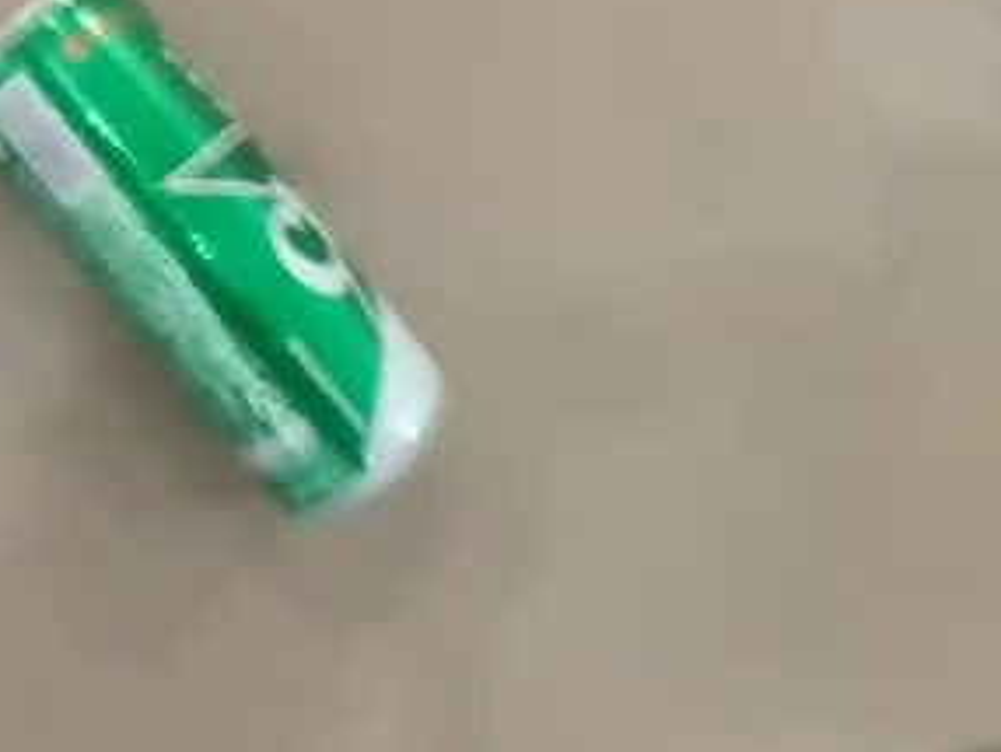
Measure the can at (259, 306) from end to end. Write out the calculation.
Real span ≈ 13.6 cm
Opposite edges: (10, 22), (404, 472)
Span in the image = √((404 - 10)² + (472 - 22)²) = 598 px
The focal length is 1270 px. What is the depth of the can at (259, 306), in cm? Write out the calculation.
Distance from the camera = focal length · real span / span in the image = 1270 · 13.6 / 598 = 28.9 cm
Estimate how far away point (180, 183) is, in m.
0.269
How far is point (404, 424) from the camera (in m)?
0.293
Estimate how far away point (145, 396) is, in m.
0.326
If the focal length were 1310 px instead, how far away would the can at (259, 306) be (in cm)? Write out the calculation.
Distance from the camera = focal length · real span / span in the image = 1310 · 13.6 / 598 = 29.8 cm
